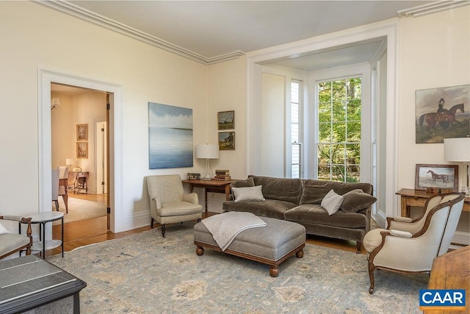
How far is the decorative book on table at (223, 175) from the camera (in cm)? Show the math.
Edge pixels: (214, 176), (230, 176)
True size ≈ 32.0 cm
Size in pixels = 230 − 214 = 16 px
Focal length ≈ 290 px
Distance from the camera = focal length × true size / size in pixels = 290 × 32.0 / 16 = 580.0 cm
